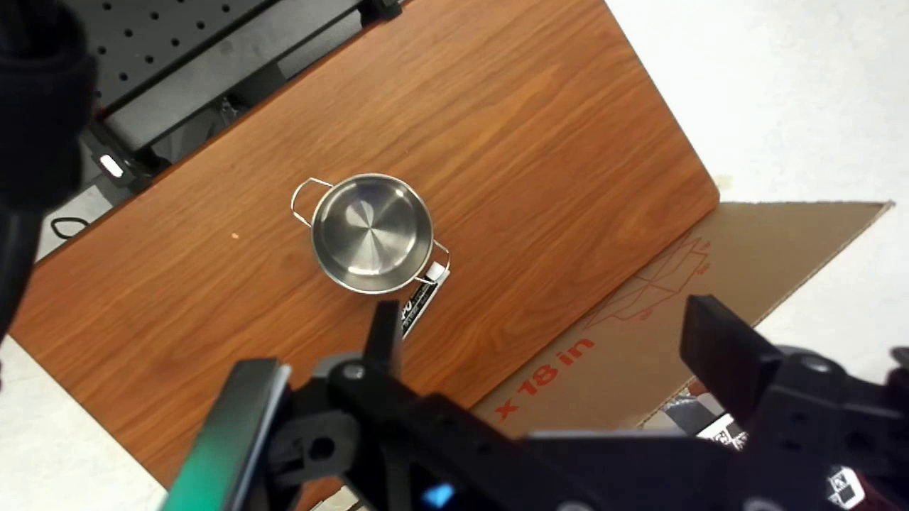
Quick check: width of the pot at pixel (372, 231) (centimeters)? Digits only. 9.7
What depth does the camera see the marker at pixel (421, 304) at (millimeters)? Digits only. 480
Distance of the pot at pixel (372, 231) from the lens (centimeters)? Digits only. 46.7
